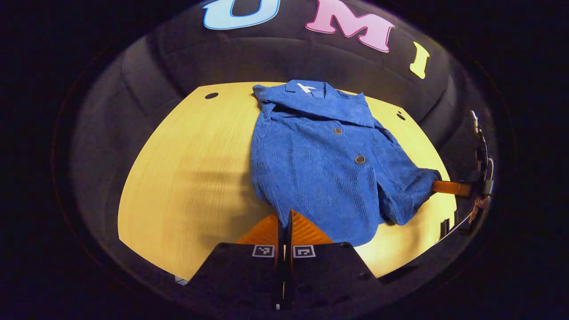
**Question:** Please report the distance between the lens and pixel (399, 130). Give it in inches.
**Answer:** 15.8 inches.

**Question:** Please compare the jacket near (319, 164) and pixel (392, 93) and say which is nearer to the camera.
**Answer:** The jacket near (319, 164).

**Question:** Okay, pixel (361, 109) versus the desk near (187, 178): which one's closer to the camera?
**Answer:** The desk near (187, 178).

